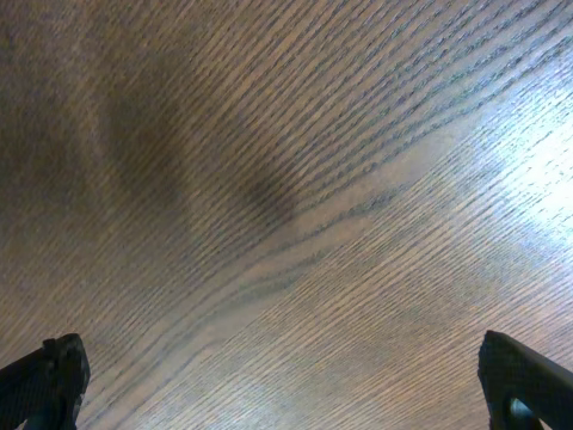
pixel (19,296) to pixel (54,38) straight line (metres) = 0.111
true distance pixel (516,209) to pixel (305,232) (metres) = 0.080
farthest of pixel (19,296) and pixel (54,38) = pixel (19,296)
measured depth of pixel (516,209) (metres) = 0.149
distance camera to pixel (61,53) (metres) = 0.127
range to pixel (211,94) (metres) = 0.132
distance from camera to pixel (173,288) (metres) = 0.164
